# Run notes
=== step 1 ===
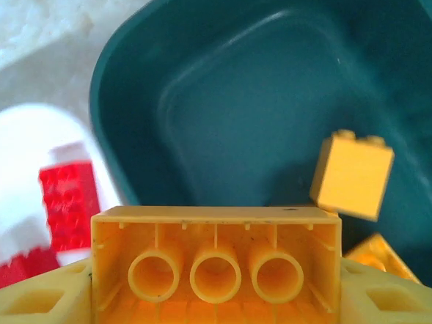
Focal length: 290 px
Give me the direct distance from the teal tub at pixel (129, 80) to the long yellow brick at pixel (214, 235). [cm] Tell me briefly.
roughly 12.2cm
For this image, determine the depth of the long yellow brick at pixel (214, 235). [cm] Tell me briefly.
7.8cm.
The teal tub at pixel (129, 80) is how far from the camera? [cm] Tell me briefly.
Close to 16.7cm.
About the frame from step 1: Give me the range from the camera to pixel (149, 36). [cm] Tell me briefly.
It's about 15.4cm away.
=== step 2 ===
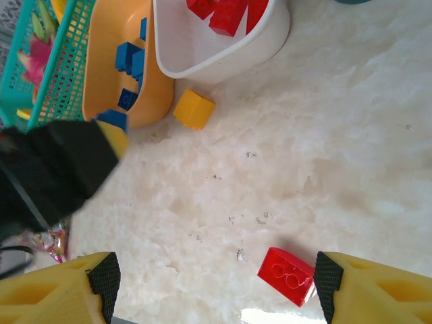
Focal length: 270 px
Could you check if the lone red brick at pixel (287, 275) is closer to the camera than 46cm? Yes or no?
yes
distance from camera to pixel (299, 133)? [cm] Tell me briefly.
Depth: 27.6cm.
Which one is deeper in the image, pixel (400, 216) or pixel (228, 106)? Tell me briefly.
Pixel (228, 106) is the farther one.
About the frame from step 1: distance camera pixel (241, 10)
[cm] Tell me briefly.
Estimated at 17.4cm.
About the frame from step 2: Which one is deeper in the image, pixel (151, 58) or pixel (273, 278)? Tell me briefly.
Pixel (151, 58) sits farther back.
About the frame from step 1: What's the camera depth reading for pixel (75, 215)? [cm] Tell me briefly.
It's 20.2cm away.
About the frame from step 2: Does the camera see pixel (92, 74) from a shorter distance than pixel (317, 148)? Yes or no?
no
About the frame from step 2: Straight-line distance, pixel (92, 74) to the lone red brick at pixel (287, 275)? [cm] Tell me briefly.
I'd say 42.4cm.
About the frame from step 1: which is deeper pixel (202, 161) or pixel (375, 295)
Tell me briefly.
Pixel (202, 161), by depth.
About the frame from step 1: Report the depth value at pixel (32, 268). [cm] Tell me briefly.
Maybe 20.6cm.
